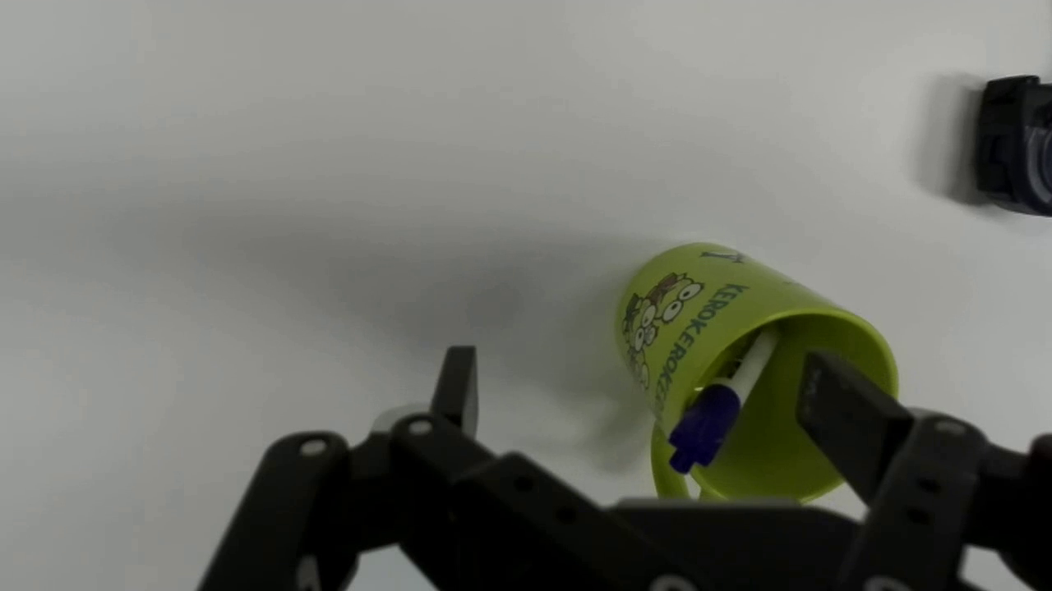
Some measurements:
(1) For the longest reach from an image edge to the purple-blue cap @ 699,433, should the arm enter from the left or right edge?
Solution: left
(2) Where would the mug land, bottom or top, once the image is given a quarter-turn clockwise?
Solution: bottom
(3) If the image is covered over from the bottom upward, is the mug hidden before the purple-blue cap @ 699,433?
Solution: no
(4) If the left half of the photo were blacked out, could you still see the purple-blue cap @ 699,433?
Solution: yes
